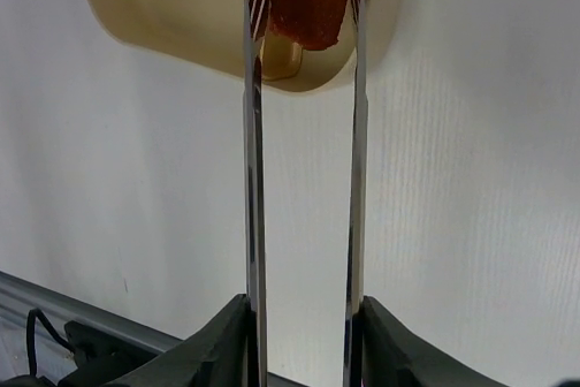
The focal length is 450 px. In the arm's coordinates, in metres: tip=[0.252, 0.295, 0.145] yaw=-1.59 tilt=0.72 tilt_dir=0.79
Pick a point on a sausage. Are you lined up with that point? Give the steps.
Sausage: at (307, 6)
Going straight down, the gripper lands at: (433, 203)
Gap right in the picture: about -0.033 m
Gap up in the picture: about 0.094 m
Picture right, in the arm's axes = (cos(yaw), sin(yaw)) = (cos(-1.59), sin(-1.59)) = (-0.019, -1.000)
Picture up, in the arm's axes = (-sin(yaw), cos(yaw)) = (1.000, -0.019)
Move = gap right * picture right + gap up * picture up = -0.033 * (-0.019, -1.000) + 0.094 * (1.000, -0.019) = (0.095, 0.031) m
New position = tip + move = (0.252, 0.295) + (0.095, 0.031) = (0.347, 0.326) m
Length of the move = sqrt(0.095^2 + 0.031^2) = 0.100 m
Lined up (within 0.02 m)? 0.100 >= 0.02, so no
